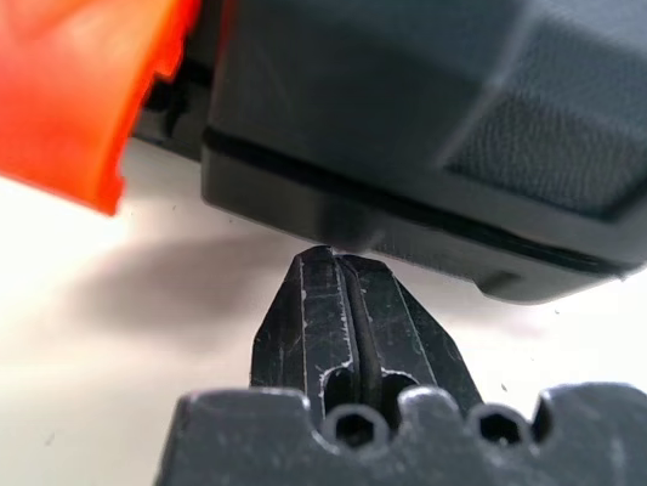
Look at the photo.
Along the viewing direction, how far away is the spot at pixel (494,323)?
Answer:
Depth: 11.1 centimeters.
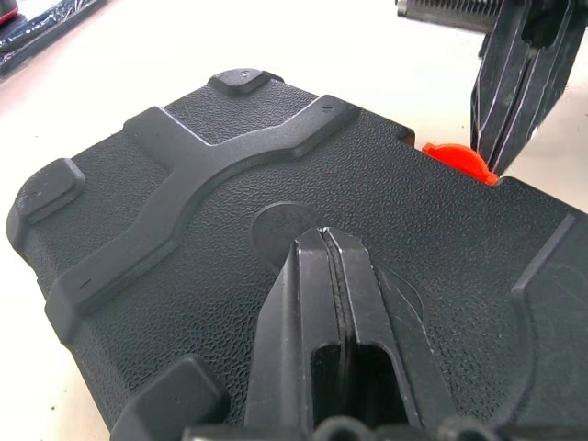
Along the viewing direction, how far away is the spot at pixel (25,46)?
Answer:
Depth: 33.7 centimeters.
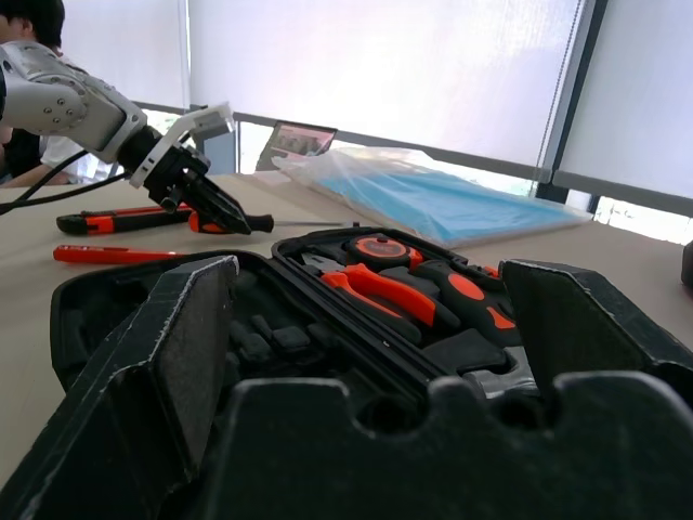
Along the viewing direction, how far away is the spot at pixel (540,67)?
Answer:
Depth: 81.4 centimeters.
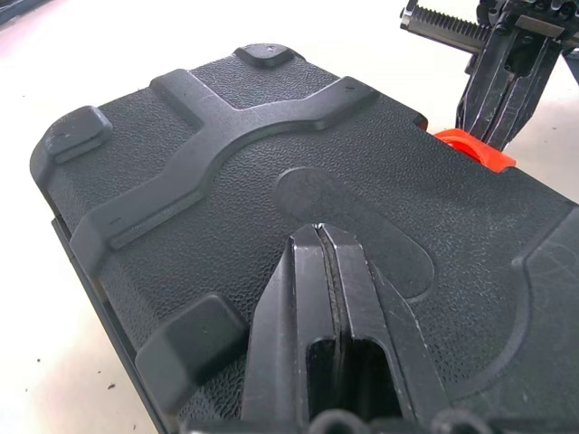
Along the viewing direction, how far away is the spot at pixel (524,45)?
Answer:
Depth: 16.0 centimeters.
